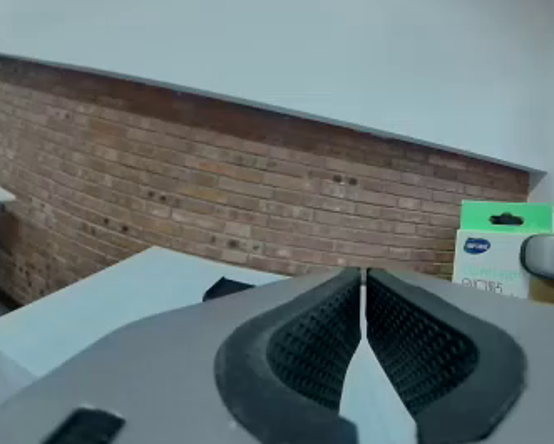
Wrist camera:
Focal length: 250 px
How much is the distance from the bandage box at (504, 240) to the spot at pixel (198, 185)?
Approximately 110.1 cm

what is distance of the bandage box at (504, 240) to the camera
Approximately 11.9 cm

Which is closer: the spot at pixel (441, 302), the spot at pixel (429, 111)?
The spot at pixel (441, 302)

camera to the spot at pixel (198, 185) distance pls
Approximately 110.1 cm

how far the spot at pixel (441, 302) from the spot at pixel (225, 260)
Approximately 110.8 cm

